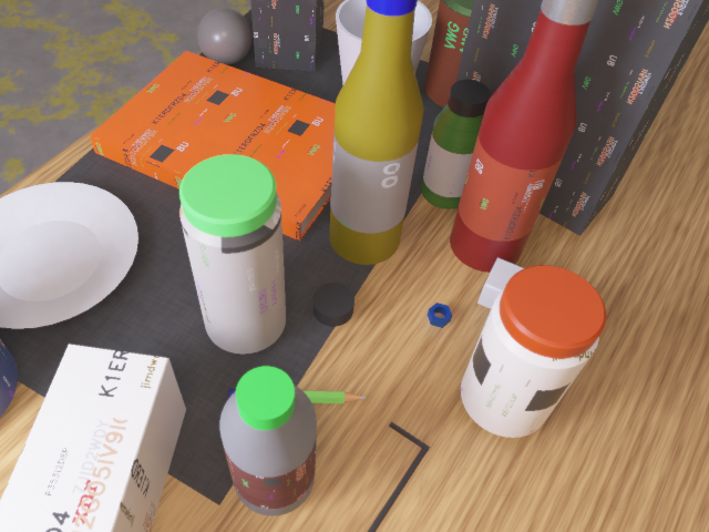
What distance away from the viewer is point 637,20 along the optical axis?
1.396 ft

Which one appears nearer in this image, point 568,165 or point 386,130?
point 386,130

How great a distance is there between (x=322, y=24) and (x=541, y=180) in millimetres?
388

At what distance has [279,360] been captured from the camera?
18.67 inches

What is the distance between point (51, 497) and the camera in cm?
33.2

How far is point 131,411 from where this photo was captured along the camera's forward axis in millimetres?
364

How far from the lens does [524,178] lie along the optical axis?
45.3 cm

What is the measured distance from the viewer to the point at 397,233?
0.520m

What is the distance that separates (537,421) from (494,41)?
281 millimetres

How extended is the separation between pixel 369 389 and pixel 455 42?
12.96 inches

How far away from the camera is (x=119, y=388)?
0.372m

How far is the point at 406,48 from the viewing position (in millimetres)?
394

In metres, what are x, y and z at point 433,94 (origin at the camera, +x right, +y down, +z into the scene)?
(0.078, -0.171, 0.653)

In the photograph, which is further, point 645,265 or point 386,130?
point 645,265

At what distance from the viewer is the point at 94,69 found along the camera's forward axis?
163.2 cm

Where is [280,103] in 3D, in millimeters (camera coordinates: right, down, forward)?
(-71, -156, 620)

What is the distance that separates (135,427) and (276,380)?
9.3 cm

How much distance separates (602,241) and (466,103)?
175mm

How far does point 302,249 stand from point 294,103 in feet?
0.544

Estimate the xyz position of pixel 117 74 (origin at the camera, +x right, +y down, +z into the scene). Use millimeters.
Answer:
(-606, -490, 1623)
